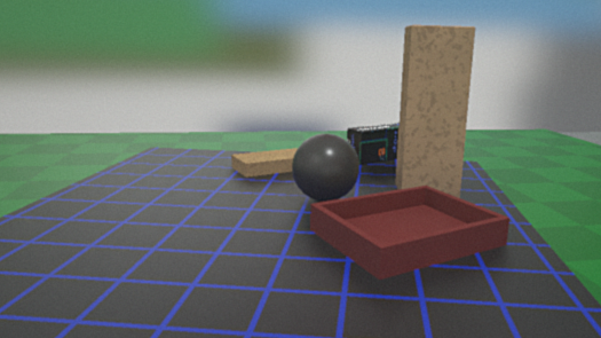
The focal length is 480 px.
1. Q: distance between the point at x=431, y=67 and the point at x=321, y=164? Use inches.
Approx. 4 inches
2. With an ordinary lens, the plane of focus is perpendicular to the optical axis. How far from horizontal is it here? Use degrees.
Approx. 75°
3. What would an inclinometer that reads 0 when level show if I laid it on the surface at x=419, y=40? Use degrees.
Approx. 90°
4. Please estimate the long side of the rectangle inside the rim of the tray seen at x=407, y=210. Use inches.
Approx. 3 inches
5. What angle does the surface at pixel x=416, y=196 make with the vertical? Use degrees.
Approx. 0°
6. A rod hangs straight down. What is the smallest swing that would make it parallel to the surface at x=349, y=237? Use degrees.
Approx. 1°
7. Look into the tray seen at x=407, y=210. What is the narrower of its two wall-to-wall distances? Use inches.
Approx. 2 inches
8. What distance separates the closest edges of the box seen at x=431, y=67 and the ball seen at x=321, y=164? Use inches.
Approx. 1 inch
